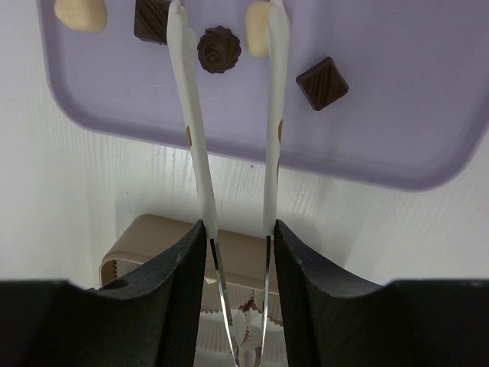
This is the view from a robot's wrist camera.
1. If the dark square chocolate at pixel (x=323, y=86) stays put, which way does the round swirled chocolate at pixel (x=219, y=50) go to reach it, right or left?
right
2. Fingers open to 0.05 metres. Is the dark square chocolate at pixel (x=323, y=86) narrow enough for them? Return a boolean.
True
